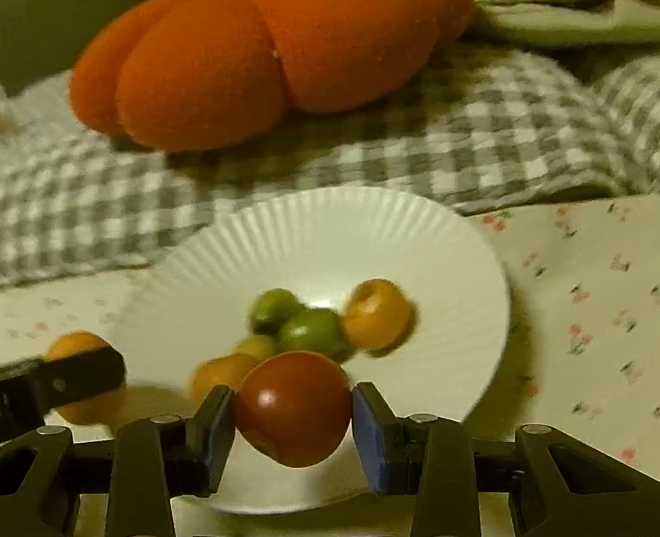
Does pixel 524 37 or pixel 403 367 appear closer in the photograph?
pixel 403 367

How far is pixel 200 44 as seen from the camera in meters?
0.321

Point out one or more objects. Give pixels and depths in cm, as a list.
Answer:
- red tomato (294, 408): 12.5 cm

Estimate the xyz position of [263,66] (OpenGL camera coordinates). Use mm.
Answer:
(-42, 131, -319)

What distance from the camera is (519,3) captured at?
17.00 inches

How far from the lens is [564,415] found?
219 mm

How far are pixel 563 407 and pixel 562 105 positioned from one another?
9.39 inches

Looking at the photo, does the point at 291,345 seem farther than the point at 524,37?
No

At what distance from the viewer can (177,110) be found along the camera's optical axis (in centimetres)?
32.8

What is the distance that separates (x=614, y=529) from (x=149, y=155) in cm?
40.8

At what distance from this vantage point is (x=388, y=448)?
0.317 feet

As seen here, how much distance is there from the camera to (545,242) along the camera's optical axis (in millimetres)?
289

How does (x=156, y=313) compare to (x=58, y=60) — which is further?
(x=58, y=60)

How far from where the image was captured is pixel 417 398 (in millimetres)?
218

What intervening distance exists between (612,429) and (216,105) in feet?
0.975

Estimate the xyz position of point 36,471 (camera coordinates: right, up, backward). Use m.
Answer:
(-0.046, -0.032, -0.068)

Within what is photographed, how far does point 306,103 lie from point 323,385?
0.255 m

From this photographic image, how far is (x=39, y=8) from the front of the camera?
0.781m
